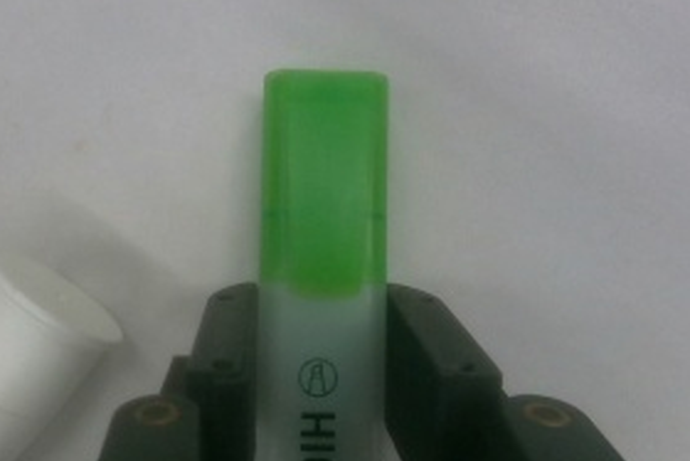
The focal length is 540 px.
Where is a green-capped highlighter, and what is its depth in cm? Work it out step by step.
Location: (324, 269)
Edge pixels: (261, 326), (381, 329)
Size in the image = √((381 − 261)² + (329 − 326)²) = 120 px
Real size ≈ 1.8 cm
Depth = focal length × real size / size in the image = 540 × 1.8 / 120 = 8.1 cm
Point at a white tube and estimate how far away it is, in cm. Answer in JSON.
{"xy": [30, 334], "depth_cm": 8.8}
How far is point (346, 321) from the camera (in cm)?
8.0
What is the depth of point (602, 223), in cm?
11.2
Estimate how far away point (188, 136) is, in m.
0.112
